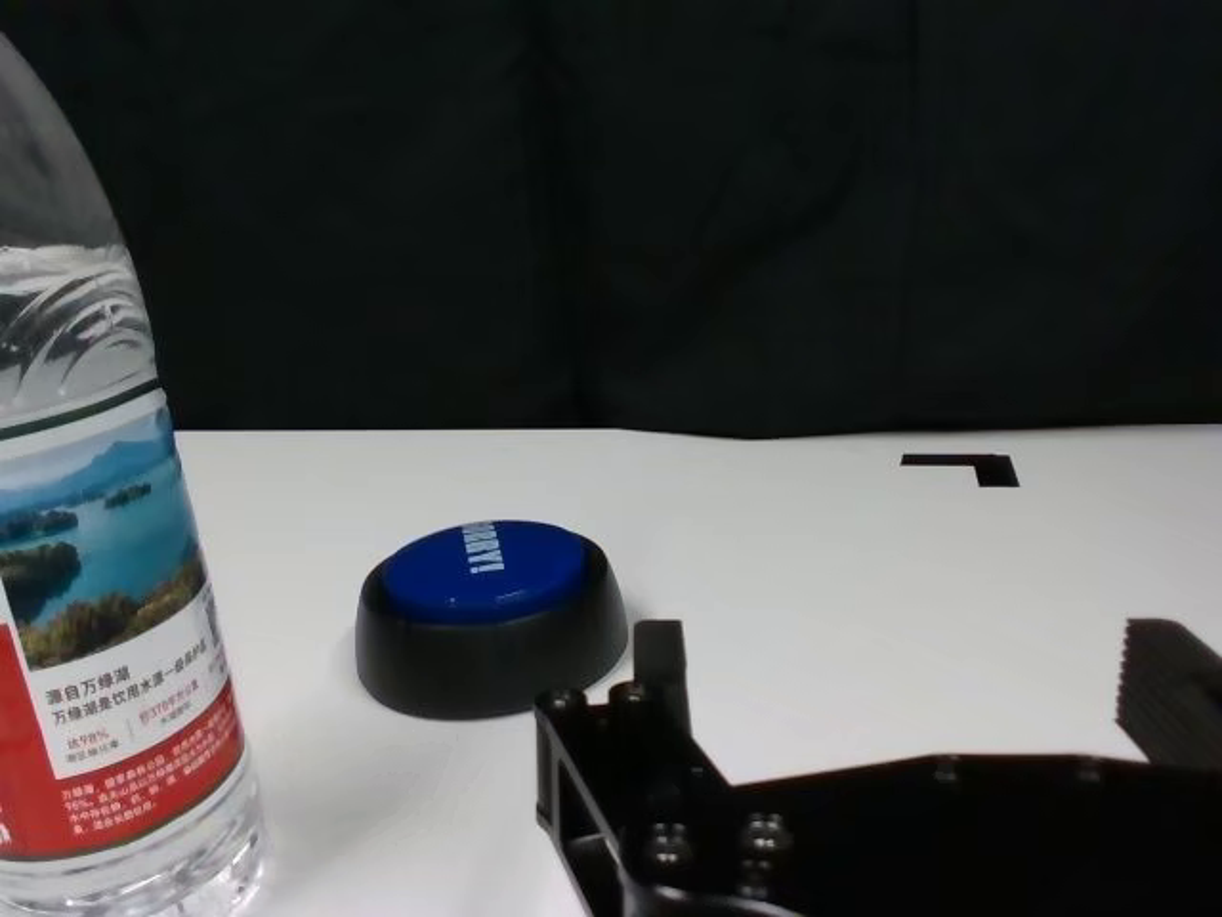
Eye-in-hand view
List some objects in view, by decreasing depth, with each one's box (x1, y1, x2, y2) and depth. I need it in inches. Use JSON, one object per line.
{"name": "blue push button", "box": [382, 522, 586, 625], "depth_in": 13.8}
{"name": "clear plastic water bottle", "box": [0, 36, 262, 917], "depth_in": 9.4}

